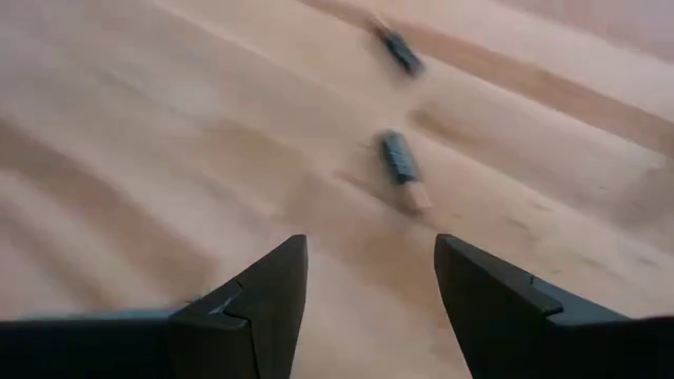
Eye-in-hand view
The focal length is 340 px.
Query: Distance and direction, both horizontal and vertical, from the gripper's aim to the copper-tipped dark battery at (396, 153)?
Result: 1.9 centimeters to the right and 0.7 centimeters up
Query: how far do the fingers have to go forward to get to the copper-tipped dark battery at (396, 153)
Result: 9.4 centimeters
